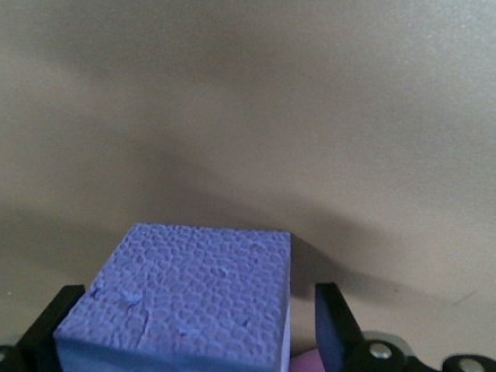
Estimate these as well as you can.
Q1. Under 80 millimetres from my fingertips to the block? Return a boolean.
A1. true

